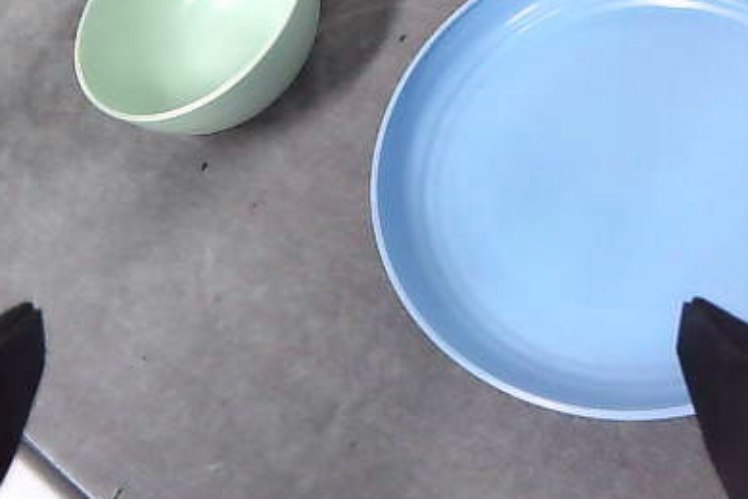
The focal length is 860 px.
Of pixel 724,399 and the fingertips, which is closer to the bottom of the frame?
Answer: Pixel 724,399
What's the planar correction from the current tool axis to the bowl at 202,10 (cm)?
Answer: 9.0 centimeters to the left and 4.6 centimeters down
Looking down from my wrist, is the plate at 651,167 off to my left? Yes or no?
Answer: No
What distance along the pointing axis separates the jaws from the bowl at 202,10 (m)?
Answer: About 0.377 meters
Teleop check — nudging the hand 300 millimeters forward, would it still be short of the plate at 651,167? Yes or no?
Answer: No
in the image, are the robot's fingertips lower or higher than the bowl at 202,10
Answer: Lower
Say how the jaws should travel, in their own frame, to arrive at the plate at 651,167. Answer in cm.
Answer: 11.3 centimeters to the right, 6.8 centimeters down and 20.6 centimeters forward
